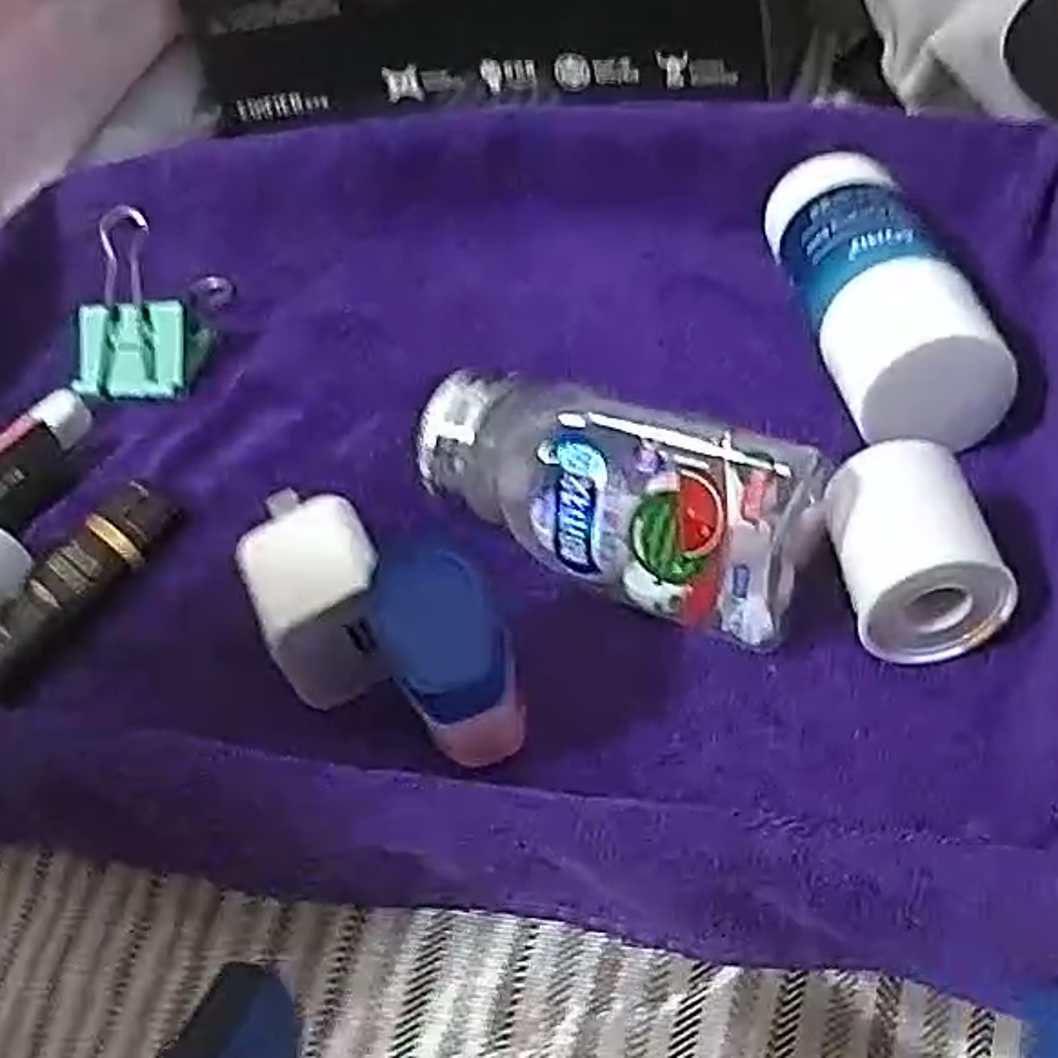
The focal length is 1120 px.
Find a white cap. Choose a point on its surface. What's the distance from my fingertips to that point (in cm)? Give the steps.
Where the fingertips would meet: at (676, 995), depth ≈ 12.9 cm
White cap: at (931, 586), depth ≈ 18.9 cm
Forward = object depth - fingertip depth = 18.9 - 12.9 = 6.0 cm
Right of the fingertips ≈ 4.5 cm
Down from the fingertips ≈ -5.4 cm
Total distance = √(forward² + right² + down²) = √(6.0² + 4.5² + (-5.4)²) = 9.2 cm
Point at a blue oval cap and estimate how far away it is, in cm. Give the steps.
Pixel: (437, 618)
Edges: (384, 658), (494, 603)
Span in the image = √((494 - 384)² + (658 - 603)²) = 123 px
Real span ≈ 2.1 cm
Distance from the camera = focal length × real span / span in the image = 1120 × 2.1 / 123 = 19.1 cm
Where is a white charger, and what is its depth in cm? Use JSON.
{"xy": [304, 569], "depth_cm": 20.5}
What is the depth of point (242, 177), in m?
0.304
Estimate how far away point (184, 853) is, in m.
0.194
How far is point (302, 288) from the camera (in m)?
0.305
